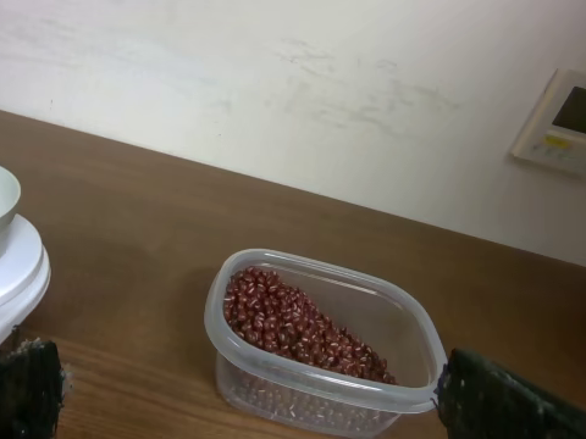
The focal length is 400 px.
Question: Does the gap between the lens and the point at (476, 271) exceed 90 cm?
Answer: no

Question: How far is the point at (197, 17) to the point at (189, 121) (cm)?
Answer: 14.3 cm

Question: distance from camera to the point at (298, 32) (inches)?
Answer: 21.1 in

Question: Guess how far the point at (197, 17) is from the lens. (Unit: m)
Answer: 0.525 m

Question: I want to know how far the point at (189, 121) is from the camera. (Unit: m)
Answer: 0.590 m

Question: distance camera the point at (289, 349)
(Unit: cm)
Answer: 25.7 cm

